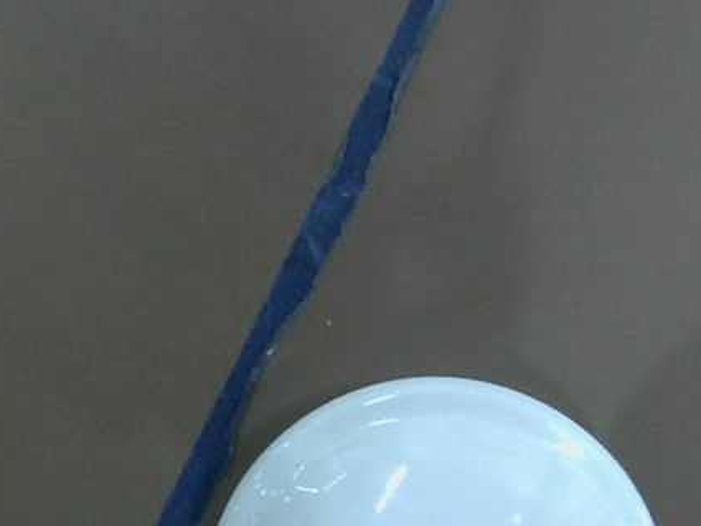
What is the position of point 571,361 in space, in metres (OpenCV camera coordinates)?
(0.054, 0.024, 0.184)

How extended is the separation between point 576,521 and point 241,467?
0.08 metres

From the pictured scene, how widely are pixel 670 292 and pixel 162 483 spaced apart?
0.435 ft

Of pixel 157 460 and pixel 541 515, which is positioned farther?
pixel 157 460

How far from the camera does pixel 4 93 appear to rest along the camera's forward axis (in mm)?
190

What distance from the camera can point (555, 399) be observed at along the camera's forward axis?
18.4cm

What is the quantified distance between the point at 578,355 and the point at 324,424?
63 millimetres

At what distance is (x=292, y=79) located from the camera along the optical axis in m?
0.18

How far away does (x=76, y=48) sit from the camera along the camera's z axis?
188 mm

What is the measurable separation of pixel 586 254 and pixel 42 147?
0.13 meters

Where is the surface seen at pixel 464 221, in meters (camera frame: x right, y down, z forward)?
(0.028, -0.010, 0.184)

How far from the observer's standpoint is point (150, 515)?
0.19 m

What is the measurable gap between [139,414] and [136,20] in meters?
0.10

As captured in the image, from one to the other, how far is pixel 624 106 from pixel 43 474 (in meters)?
0.17

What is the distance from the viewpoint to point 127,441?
191 millimetres

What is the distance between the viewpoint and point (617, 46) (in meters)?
0.18

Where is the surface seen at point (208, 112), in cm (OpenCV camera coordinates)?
(-3.4, -3.6, 18.7)

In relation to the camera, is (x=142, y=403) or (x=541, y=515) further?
(x=142, y=403)

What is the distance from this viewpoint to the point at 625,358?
0.600ft

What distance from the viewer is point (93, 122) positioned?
0.19 metres
